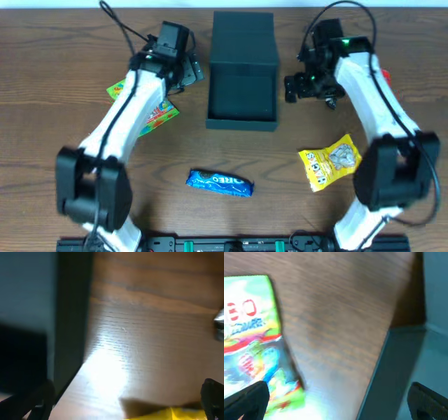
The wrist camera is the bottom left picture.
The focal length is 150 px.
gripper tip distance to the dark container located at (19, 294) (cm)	18.9
